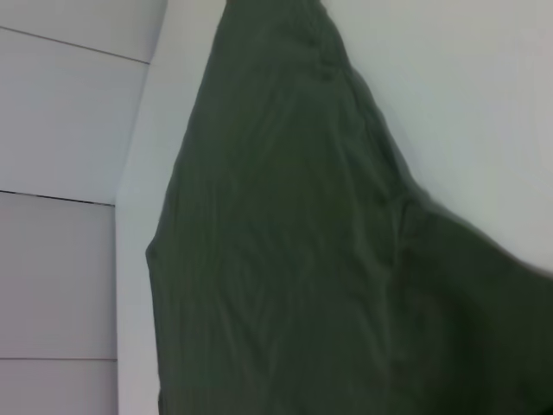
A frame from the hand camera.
Checking: how far is the spot at pixel x=328, y=260 from my camera right now? [cm] Answer: 32.1 cm
In this picture, how far from the camera is the surface at x=235, y=198? [cm] Answer: 49.1 cm
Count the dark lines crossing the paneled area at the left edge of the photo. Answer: Three dark lines.
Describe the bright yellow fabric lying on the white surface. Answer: The fabric is dark green, not yellow.
Could you figure out which of the surface at x=28, y=217 and the surface at x=220, y=299 is farther away? Answer: the surface at x=28, y=217
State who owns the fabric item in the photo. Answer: The photo can't show who owns the fabric item.
I'd like the distance from the camera to the surface at x=441, y=97. [cm] Answer: 25.2 cm
